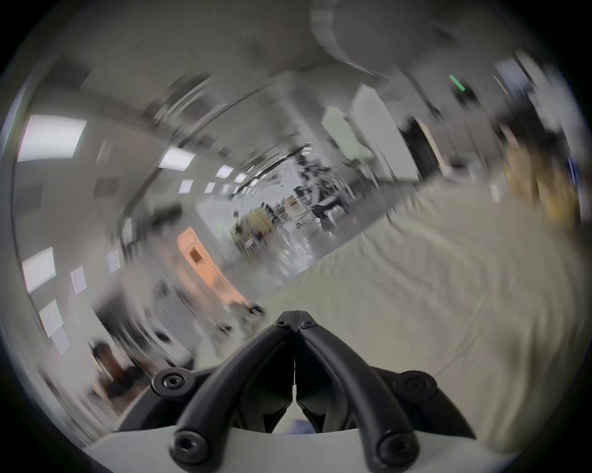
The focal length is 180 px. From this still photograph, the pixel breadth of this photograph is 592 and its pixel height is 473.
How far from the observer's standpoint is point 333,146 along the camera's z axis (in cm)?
512.3

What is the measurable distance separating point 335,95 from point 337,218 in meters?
5.110

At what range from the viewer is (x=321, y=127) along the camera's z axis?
5059 mm

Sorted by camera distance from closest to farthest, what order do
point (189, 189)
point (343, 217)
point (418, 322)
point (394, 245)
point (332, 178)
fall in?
point (418, 322), point (394, 245), point (343, 217), point (332, 178), point (189, 189)

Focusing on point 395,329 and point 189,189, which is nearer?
point 395,329

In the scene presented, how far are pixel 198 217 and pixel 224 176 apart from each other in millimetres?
1966

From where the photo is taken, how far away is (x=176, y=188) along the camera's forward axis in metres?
5.927

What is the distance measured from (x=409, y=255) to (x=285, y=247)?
3.491 metres

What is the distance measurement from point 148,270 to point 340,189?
721.4cm

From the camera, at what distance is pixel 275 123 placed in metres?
5.781

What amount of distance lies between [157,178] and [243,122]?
393.2cm

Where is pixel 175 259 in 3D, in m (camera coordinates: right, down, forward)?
(-5.152, 0.931, 6.355)

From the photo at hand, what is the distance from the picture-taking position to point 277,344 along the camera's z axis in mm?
73

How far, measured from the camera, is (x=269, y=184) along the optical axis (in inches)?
254.21

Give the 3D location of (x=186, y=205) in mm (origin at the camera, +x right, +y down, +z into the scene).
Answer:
(-4535, -1307, 6252)

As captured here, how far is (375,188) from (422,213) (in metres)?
2.957

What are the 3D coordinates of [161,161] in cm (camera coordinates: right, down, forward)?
(-328.1, -184.4, 317.4)

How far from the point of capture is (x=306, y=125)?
506.5cm

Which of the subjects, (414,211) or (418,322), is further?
(414,211)

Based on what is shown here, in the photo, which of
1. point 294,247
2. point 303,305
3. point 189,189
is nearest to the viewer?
point 303,305

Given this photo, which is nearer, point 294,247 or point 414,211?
point 414,211

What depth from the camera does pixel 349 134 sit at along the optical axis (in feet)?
10.513

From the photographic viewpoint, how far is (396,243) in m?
0.579
